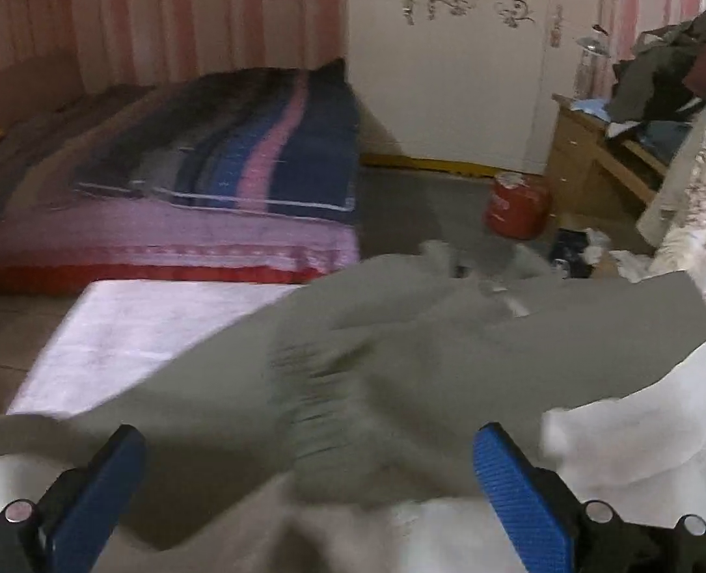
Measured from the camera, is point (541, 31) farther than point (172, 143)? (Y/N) Y.
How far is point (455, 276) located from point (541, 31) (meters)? About 2.43 meters.
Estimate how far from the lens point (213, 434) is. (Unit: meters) About 0.24 meters.
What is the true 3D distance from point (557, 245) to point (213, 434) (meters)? About 1.55 meters.
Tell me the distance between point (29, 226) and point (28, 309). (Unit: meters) About 0.42 meters.
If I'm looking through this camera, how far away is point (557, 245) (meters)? About 1.46 meters.
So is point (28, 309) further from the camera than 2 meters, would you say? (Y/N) N.
